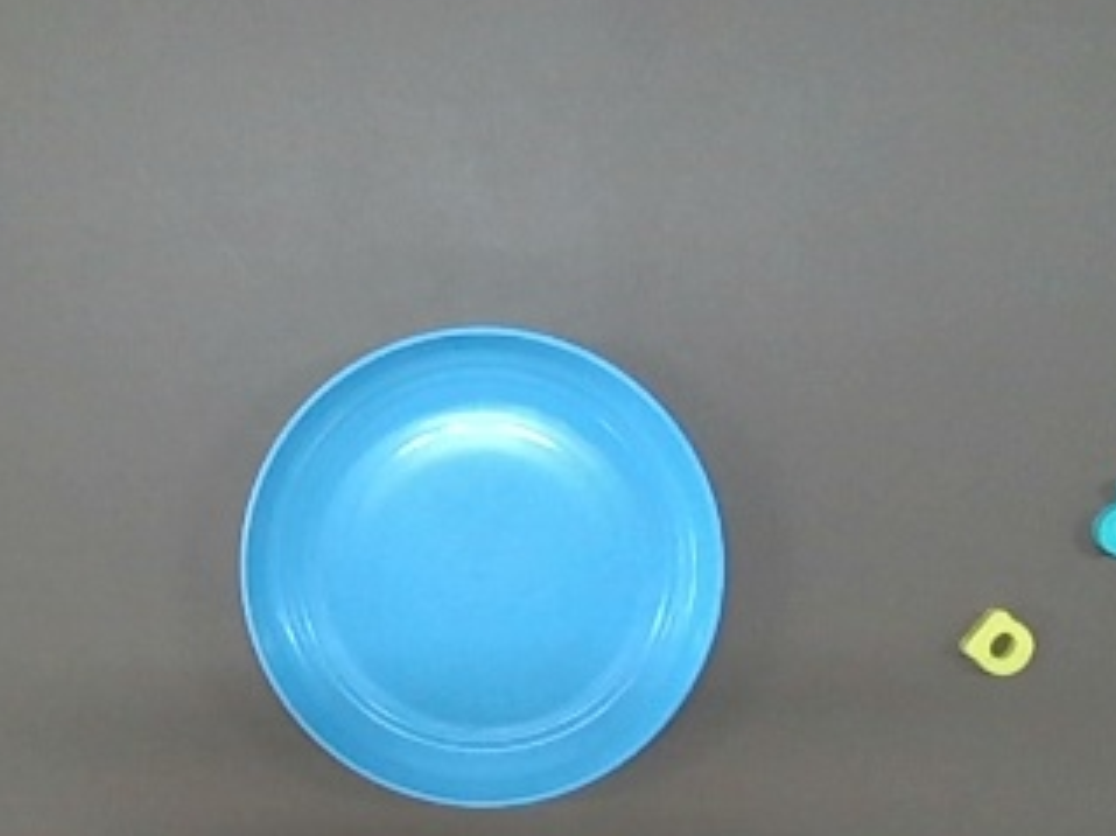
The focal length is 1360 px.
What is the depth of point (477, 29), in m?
0.560
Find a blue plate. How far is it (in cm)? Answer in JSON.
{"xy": [477, 536], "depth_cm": 57.2}
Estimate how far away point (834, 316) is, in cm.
56.5
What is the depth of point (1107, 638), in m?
0.572
